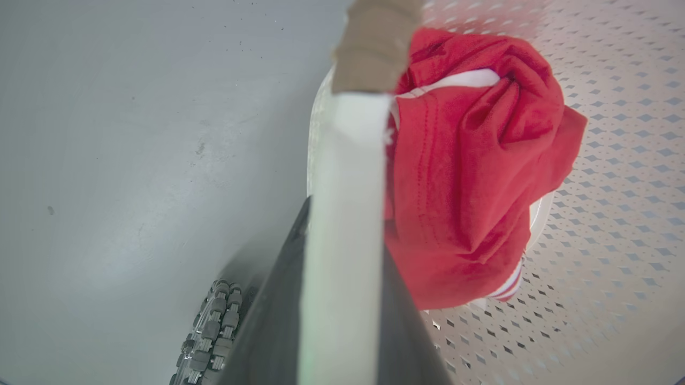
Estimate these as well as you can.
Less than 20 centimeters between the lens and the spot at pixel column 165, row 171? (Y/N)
N
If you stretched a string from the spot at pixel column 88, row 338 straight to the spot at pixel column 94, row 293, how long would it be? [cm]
9.5 centimeters
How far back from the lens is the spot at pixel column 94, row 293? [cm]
41.0 centimeters
